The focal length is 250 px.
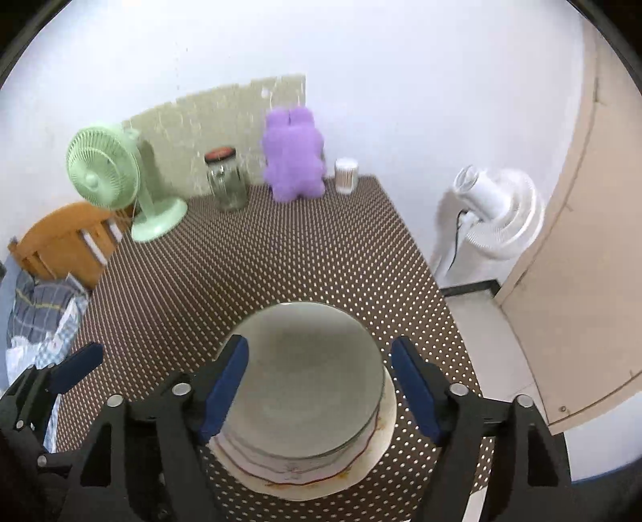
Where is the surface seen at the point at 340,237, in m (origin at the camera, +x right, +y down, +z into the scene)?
(0.039, -0.068, 0.455)

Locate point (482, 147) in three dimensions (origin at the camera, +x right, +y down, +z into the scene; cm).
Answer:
(51.5, -40.0, 57.5)

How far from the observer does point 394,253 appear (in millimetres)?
423

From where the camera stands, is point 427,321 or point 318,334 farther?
point 427,321

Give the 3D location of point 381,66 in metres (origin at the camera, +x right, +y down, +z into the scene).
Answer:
(0.147, -0.489, 0.412)

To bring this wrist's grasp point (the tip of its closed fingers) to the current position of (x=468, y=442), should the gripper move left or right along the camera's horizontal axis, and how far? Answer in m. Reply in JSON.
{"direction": "right", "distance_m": 0.040}

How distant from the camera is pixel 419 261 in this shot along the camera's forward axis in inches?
16.12

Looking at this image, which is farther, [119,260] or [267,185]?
[267,185]

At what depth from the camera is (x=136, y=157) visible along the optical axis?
332 millimetres

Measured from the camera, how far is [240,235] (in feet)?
1.546

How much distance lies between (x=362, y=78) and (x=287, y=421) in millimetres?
640

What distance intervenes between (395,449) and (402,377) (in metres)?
0.197

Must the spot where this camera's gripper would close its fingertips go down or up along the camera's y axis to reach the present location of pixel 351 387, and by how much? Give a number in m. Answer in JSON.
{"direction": "down", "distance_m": 0.041}

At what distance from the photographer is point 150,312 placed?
352mm

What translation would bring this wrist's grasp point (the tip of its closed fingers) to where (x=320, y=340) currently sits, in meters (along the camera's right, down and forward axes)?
(0.000, 0.014, 0.057)

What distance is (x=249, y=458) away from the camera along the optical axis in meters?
0.180

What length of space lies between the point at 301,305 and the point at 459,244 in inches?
25.15

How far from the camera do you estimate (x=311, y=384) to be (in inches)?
6.42

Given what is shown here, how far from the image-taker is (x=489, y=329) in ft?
3.485

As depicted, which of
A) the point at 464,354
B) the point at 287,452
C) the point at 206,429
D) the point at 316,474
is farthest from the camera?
the point at 464,354

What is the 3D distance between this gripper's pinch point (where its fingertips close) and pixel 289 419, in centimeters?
6.4

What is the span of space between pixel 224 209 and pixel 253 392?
0.468 metres

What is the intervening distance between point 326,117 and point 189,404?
0.616m

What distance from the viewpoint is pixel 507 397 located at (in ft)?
2.669

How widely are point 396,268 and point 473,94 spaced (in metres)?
0.577

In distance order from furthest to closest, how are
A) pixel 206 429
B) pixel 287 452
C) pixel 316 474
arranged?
pixel 316 474 > pixel 287 452 > pixel 206 429
